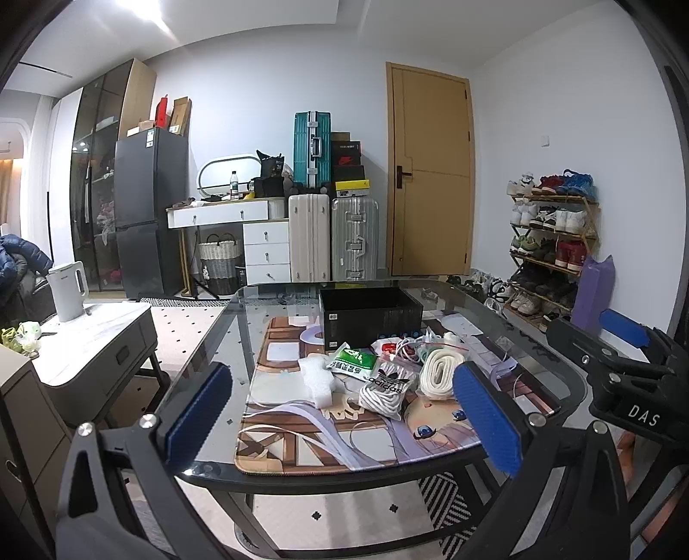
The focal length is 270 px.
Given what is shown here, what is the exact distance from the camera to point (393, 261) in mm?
2498

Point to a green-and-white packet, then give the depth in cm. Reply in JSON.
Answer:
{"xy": [352, 360], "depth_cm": 39.1}

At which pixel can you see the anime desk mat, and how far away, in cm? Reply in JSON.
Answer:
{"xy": [302, 444], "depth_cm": 24.6}

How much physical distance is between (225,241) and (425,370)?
203.1 cm

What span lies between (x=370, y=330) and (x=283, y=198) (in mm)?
1632

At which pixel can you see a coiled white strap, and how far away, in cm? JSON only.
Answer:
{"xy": [438, 369], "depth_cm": 33.1}

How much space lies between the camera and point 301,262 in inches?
75.41

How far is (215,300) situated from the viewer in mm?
1866

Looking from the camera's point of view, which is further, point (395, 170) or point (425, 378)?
point (395, 170)

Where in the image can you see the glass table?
(207, 345)

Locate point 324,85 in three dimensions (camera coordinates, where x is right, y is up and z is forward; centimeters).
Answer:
(-17.1, 184.1, 191.3)

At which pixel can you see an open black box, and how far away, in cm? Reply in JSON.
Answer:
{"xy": [370, 312], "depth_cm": 42.7}

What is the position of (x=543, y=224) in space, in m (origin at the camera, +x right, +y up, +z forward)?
(1.225, 0.376, 1.239)

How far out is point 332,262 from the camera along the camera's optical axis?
194.7cm

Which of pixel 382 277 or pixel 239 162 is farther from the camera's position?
pixel 382 277

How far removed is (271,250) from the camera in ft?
6.175

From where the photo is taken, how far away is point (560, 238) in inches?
46.66

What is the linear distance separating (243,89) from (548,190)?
2.589m

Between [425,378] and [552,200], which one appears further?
[552,200]

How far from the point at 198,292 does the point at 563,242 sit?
8.968ft

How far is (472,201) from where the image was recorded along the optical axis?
7.822 ft

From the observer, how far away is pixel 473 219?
8.013ft

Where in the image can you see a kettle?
(67, 291)
